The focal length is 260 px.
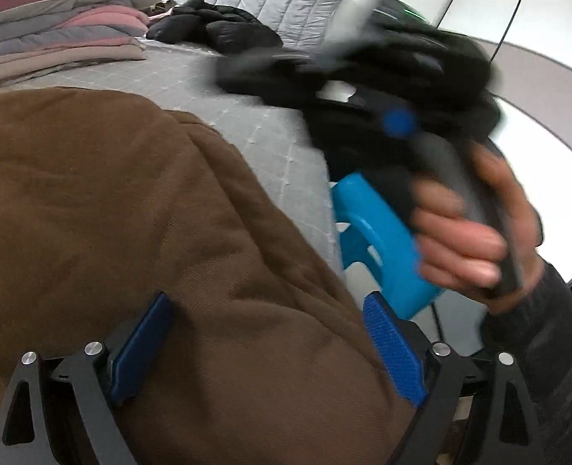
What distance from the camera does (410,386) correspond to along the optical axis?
6.9 centimetres

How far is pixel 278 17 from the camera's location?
1.178 m

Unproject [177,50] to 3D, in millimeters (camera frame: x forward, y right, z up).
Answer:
(690, -369, 634)

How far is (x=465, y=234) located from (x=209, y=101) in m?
0.500

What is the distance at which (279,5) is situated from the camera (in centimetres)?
113.1

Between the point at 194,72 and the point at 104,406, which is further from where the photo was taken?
the point at 194,72

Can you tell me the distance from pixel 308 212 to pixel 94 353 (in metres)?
0.269

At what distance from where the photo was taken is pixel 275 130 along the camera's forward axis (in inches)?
18.03

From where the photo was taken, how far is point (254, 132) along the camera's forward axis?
41.6cm

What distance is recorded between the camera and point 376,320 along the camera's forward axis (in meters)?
0.107

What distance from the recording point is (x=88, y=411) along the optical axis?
0.164 ft

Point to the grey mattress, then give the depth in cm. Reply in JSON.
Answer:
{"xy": [251, 117], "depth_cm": 46.8}

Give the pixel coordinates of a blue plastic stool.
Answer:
(378, 240)

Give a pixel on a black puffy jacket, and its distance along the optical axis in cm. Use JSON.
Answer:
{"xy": [218, 28], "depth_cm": 81.2}

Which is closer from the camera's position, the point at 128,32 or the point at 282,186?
the point at 282,186

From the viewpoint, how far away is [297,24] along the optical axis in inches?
47.78

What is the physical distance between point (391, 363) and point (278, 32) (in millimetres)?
1701

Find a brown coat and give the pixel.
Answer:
(121, 244)

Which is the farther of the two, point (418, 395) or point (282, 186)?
point (282, 186)

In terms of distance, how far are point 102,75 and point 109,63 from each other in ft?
0.345

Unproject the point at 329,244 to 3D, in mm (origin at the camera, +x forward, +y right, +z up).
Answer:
(287, 48, -13)
